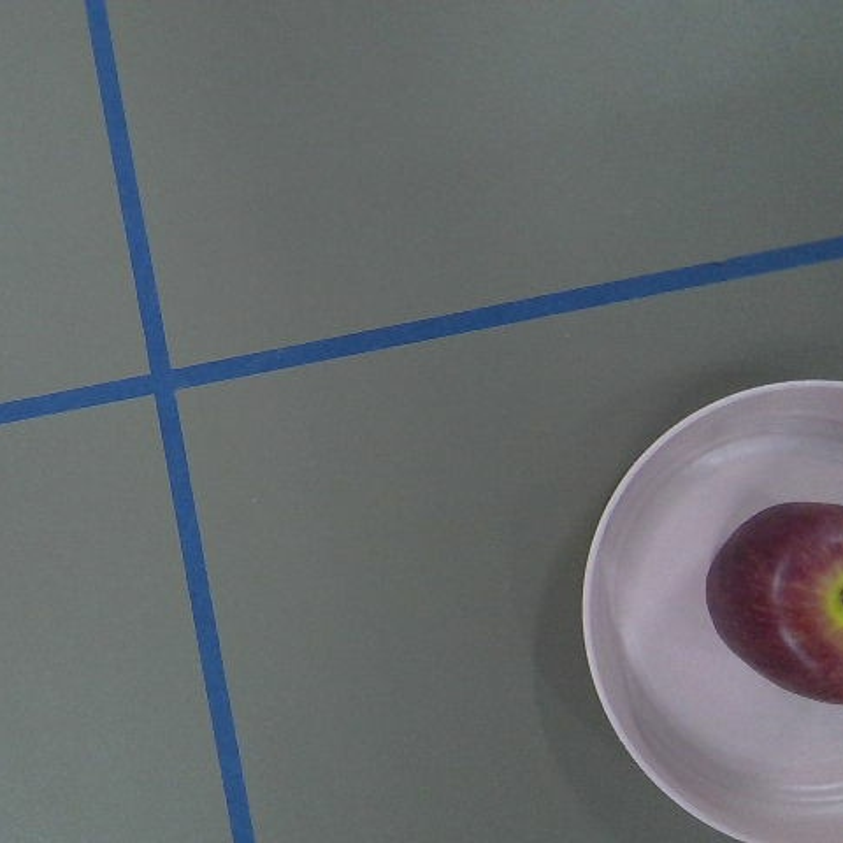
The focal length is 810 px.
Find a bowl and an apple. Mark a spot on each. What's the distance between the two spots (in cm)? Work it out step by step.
Bowl: at (764, 763), depth ~ 36.0 cm
Apple: at (787, 578), depth ~ 30.9 cm
Difference across the image ~ 9.4 cm
Depth difference = 36.0 - 30.9 = 5.1 cm
Straight-line distance = sqrt(difference across the image**2 + depth difference**2) = sqrt(9.4**2 + 5.1**2) = 10.7 cm
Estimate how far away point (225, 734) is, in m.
0.39
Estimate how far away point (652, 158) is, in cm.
38.7
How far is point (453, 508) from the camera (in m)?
0.39
